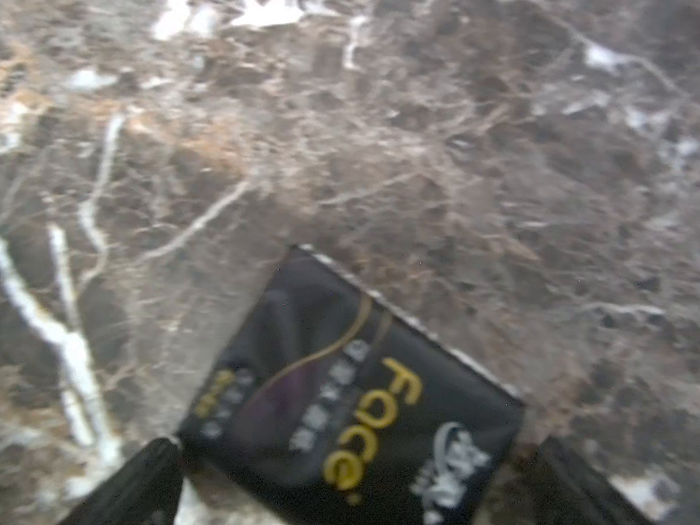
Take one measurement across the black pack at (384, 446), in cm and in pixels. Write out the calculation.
True size ≈ 6.2 cm
Opposite edges: (232, 339), (474, 509)
Size in the image = √((474 - 232)² + (509 - 339)²) = 296 px
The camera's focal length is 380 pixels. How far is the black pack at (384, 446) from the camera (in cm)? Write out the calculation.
Depth = focal length · true size / size in the image = 380 · 6.2 / 296 = 8.0 cm
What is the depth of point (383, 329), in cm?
8.5
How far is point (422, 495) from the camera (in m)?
0.080
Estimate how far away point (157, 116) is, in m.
0.110
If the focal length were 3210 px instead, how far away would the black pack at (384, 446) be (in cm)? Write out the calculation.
Depth = focal length · true size / size in the image = 3210 · 6.2 / 296 = 67.2 cm
